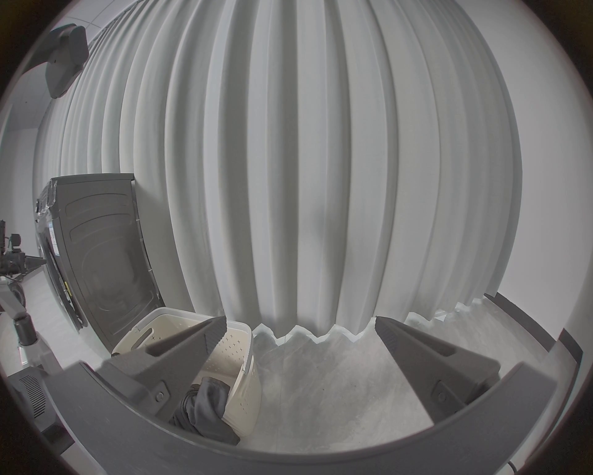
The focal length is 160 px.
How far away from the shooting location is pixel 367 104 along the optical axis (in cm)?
45.8

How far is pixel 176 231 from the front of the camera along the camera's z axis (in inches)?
22.48

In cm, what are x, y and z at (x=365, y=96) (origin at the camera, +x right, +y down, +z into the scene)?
(25.7, -52.7, 45.0)

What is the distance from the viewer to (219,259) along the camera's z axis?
0.664 m

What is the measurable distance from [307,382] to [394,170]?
0.897 metres

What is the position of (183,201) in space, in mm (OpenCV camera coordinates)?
(-458, -145, 565)

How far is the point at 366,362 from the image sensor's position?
0.575 meters

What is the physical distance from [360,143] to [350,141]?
0.041m

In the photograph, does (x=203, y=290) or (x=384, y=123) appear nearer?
(x=384, y=123)

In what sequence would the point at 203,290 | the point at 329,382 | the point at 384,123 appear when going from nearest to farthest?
the point at 384,123 < the point at 329,382 < the point at 203,290

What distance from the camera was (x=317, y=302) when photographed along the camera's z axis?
66.9 centimetres

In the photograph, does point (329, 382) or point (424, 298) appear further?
point (424, 298)

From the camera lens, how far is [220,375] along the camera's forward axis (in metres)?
0.493

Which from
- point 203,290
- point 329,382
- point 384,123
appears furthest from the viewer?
point 203,290

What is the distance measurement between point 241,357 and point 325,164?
0.712m

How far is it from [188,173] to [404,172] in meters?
0.885

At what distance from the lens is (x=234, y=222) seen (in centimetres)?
58.1

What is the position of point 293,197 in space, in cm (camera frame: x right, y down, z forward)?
(-1.2, -14.9, 59.1)

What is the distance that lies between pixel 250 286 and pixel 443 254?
37.25 inches

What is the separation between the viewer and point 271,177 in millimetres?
514

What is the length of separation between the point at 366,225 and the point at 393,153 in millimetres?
294

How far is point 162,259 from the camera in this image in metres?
0.646

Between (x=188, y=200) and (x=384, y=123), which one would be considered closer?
(x=384, y=123)
